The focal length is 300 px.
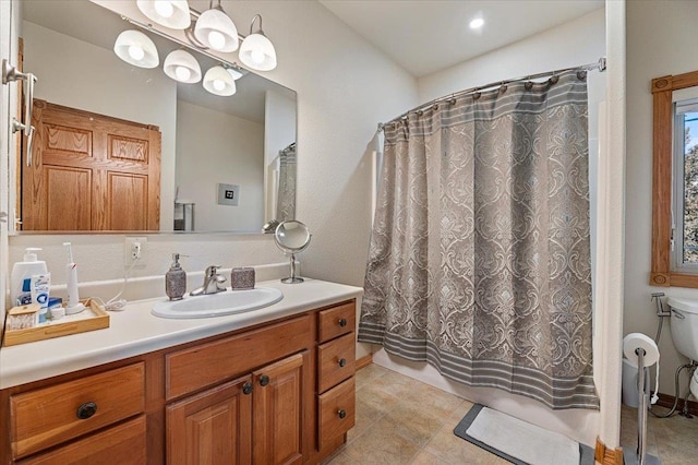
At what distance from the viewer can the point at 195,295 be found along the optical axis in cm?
134

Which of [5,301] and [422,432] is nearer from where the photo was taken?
[5,301]

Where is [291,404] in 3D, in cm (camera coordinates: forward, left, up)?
(121, 23, -69)

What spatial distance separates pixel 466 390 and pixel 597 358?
2.59ft

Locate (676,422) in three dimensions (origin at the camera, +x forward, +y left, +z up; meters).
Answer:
(1.74, -1.89, -1.10)

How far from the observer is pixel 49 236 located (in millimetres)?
1115

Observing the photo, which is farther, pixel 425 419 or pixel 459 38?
pixel 459 38

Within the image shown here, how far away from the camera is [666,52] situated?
191 cm

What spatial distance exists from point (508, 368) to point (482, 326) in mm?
252

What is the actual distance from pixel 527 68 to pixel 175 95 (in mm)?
2448

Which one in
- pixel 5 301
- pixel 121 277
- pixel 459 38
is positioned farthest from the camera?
pixel 459 38

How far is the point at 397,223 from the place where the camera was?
7.44 feet

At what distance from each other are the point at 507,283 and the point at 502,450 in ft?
2.75

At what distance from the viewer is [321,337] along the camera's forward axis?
4.42ft

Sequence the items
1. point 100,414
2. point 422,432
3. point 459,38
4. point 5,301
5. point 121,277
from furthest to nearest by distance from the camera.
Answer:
point 459,38 → point 422,432 → point 121,277 → point 5,301 → point 100,414

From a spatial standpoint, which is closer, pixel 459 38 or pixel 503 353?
pixel 503 353

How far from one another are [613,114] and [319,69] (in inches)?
65.4

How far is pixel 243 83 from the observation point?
1.66 metres

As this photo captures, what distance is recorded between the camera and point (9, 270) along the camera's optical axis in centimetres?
106

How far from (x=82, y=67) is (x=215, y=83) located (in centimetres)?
53

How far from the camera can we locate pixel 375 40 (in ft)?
7.88

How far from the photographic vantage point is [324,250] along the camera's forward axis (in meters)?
2.12

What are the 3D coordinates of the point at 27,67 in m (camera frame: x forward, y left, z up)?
(1.07, 1.14, 0.59)
